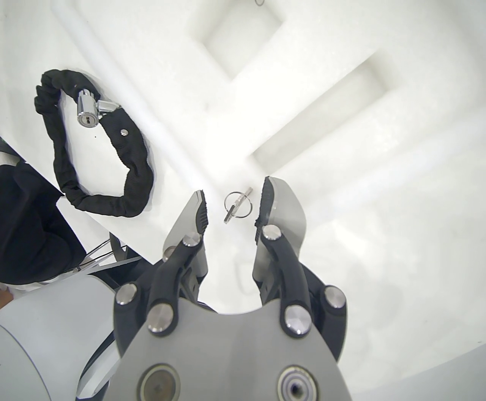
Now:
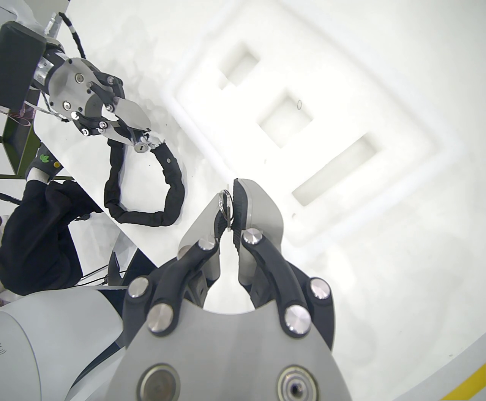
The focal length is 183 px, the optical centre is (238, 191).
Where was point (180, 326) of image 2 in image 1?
on the gripper
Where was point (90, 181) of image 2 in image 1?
[41, 161]
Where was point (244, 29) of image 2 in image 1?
out of view
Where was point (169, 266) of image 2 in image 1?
on the gripper
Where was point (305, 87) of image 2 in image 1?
out of view
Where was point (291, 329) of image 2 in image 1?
on the gripper
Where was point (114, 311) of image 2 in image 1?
[113, 294]
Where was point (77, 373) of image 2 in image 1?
[80, 367]
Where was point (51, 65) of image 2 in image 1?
out of view
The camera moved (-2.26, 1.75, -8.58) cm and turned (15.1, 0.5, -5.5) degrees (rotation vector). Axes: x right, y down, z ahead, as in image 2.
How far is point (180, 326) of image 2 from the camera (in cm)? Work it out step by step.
In image 1: it moves with the camera, so can't triangulate
Depth by eye ~ 5.5 cm
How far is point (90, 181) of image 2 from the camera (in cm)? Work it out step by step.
In image 1: (41, 161)
Lens distortion: too large to triangulate
Depth by eye ~ 40.1 cm
